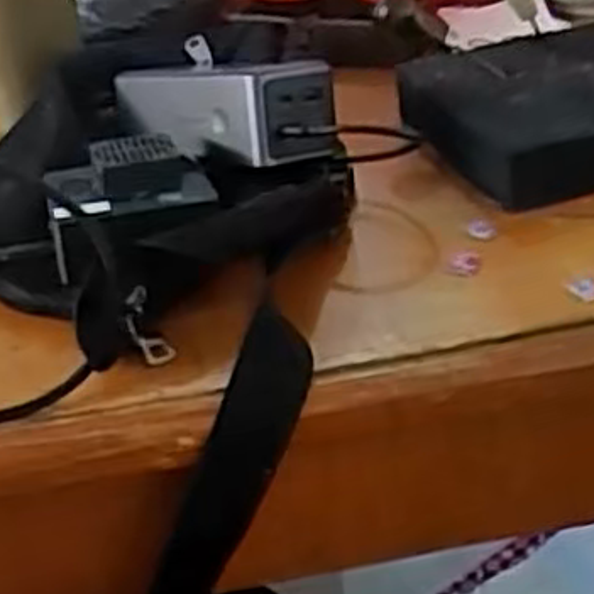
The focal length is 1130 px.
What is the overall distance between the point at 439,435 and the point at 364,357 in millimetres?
44

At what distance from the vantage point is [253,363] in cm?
45.1

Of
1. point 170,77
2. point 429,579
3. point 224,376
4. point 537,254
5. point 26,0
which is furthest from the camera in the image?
point 429,579

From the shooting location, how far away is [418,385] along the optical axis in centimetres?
45.4

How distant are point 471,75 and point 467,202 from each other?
9.4 centimetres

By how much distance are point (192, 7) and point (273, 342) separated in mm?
415

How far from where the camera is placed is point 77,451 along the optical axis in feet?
1.45

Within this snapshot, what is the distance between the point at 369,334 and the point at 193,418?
0.08 meters

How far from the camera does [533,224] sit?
53.3 cm

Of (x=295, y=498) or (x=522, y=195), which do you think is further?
(x=522, y=195)

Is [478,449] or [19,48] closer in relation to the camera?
[478,449]

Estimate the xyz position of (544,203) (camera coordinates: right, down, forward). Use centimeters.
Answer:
(11.9, -4.5, 54.2)

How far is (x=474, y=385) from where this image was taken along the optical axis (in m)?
0.45

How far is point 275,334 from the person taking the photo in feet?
1.49

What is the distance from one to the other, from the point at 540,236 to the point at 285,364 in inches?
5.84

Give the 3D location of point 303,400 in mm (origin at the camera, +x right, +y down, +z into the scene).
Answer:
(3, 41, 448)

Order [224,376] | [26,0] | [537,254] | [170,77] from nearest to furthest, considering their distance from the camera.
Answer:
[224,376], [537,254], [170,77], [26,0]

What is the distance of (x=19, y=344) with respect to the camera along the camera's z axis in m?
0.50

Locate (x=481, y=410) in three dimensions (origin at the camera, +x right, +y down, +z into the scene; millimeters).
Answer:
(74, 46, 457)

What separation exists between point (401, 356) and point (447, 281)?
55 millimetres

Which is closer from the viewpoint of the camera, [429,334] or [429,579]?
[429,334]

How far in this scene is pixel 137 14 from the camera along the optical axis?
0.79 metres

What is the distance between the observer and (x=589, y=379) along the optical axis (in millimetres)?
459
